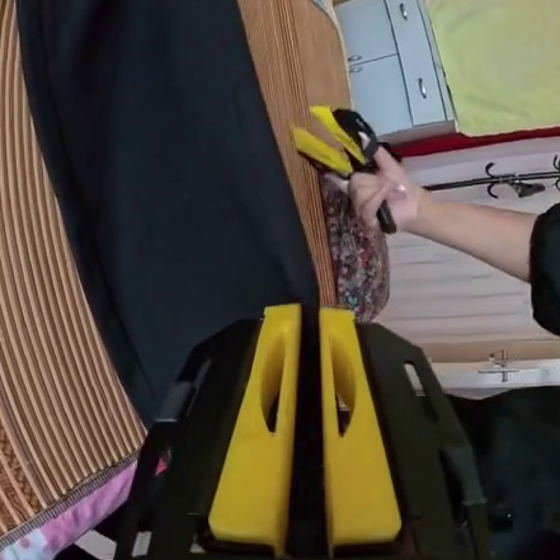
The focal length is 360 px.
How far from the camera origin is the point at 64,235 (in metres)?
0.319

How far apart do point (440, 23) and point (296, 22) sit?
179.9cm

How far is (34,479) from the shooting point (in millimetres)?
246

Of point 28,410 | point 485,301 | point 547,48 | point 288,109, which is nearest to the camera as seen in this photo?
point 28,410

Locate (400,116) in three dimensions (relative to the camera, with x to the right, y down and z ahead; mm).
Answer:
(700, -1000, 1947)

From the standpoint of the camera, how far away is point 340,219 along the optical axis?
82.4 centimetres

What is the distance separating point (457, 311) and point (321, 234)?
2113 millimetres

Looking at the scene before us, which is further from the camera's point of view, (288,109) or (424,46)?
(424,46)

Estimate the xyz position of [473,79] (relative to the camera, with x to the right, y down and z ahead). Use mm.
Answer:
(1188, -1321, 1871)

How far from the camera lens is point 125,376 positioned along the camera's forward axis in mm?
345

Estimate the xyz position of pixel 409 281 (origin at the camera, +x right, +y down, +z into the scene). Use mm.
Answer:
(975, -1, 2568)

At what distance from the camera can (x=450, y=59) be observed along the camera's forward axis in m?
1.904

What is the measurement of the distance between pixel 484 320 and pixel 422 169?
1.203 meters

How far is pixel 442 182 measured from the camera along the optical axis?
2248 mm

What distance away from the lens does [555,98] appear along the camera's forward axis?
1648 millimetres

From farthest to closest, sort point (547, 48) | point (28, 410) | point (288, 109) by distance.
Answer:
point (547, 48), point (288, 109), point (28, 410)

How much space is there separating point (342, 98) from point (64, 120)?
0.842 metres

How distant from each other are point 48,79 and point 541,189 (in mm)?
2582

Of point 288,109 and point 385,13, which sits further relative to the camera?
point 385,13

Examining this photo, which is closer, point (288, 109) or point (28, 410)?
point (28, 410)

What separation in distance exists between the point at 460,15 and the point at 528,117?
821 mm

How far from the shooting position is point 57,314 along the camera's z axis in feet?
0.999

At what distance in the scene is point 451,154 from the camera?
7.178 ft
